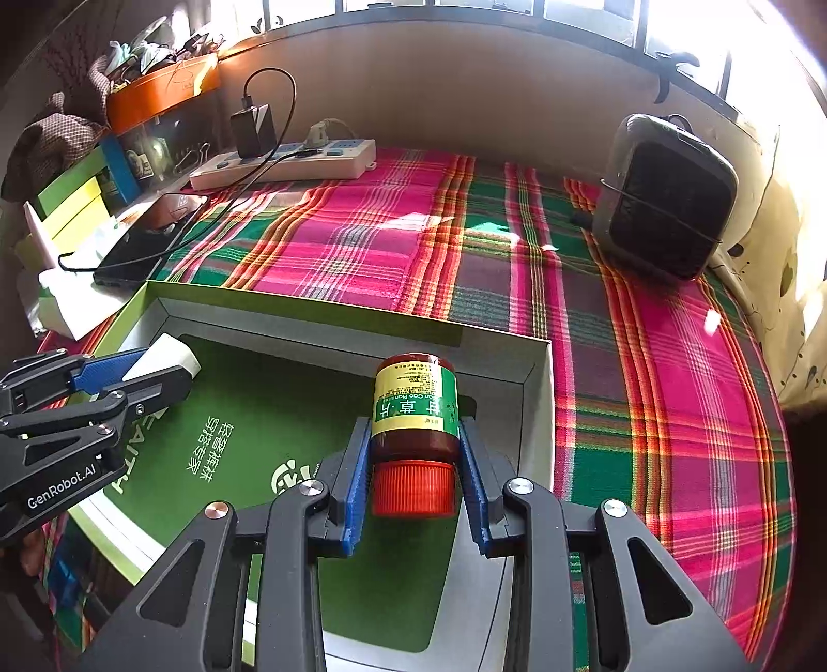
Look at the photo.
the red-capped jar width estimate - 3 cm.
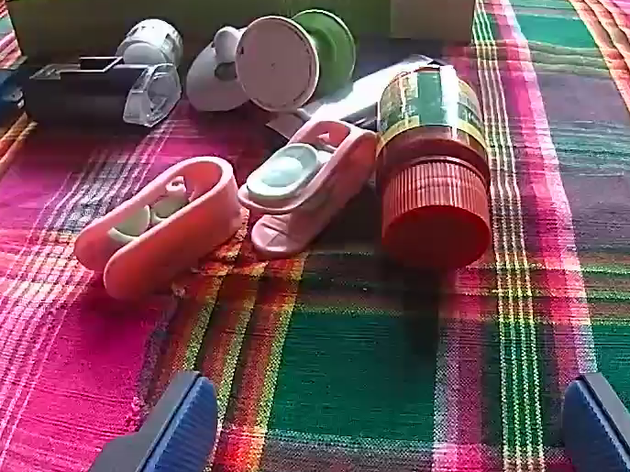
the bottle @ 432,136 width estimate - 3 cm.
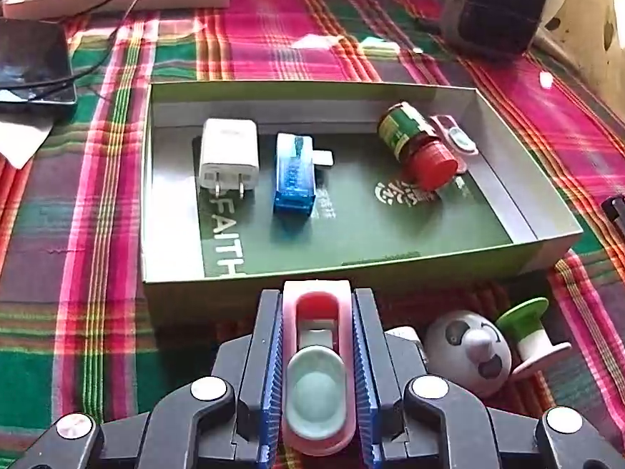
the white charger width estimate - 3 cm.
